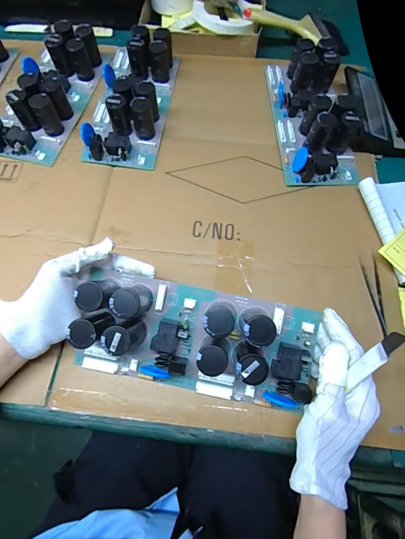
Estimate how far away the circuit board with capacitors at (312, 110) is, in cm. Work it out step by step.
Endpoints: (301, 37), (328, 185)
True size ≈ 23.1 cm
Apparent size = √((328 - 301)² + (185 - 37)²) = 150 px
Focal length ≈ 290 px
Depth = focal length × true size / apparent size = 290 × 23.1 / 150 = 44.7 cm
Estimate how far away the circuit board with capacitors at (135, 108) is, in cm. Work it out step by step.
Endpoints: (166, 29), (133, 168)
True size ≈ 22.5 cm
Apparent size = √((166 - 133)² + (168 - 29)²) = 143 px
Depth = focal length × true size / apparent size = 290 × 22.5 / 143 = 45.6 cm
